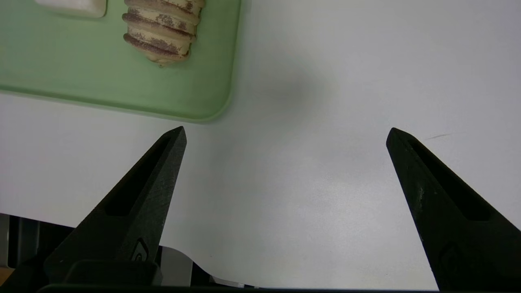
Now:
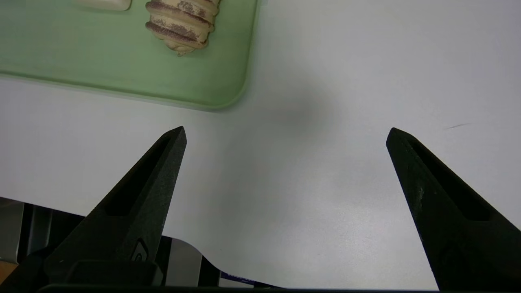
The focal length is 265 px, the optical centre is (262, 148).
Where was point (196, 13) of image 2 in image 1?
[176, 26]
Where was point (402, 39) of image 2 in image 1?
[387, 47]
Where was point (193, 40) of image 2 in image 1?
[174, 53]
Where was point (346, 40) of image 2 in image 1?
[331, 48]
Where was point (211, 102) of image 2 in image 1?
[197, 115]
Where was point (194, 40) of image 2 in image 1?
[176, 53]
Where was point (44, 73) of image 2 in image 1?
[18, 86]
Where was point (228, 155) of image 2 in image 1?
[216, 167]
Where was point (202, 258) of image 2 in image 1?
[193, 264]
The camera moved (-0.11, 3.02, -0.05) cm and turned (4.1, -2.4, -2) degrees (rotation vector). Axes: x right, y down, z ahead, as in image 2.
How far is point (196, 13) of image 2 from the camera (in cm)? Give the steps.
Match in image 1: (176, 26)
Lens distortion: small
With the camera's turn undone = (176, 26) rotated by (-4.1, 2.4, 2) degrees = (194, 47)
Shift in y = 47 - 13 = 34 px
Pixels from centre = 47 - 148 = -101 px
Depth = (focal length × move down - pixels from centre × move ahead) / shift = (265 × 3.02 - (-101) × (-0.05)) / 34 = (800.3 - 5.05) / 34 = 795.25 / 34 = 23.4 cm
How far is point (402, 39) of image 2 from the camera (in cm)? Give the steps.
Match in image 1: (387, 47)
Lens distortion: small
With the camera's turn undone = (387, 47) rotated by (-4.1, 2.4, 2) degrees = (401, 71)
Shift in y = 71 - 39 = 32 px
Pixels from centre = 71 - 148 = -77 px
Depth = (focal length × move down - pixels from centre × move ahead) / shift = (265 × 3.02 - (-77) × (-0.05)) / 32 = (800.3 - 3.85) / 32 = 796.45 / 32 = 24.9 cm
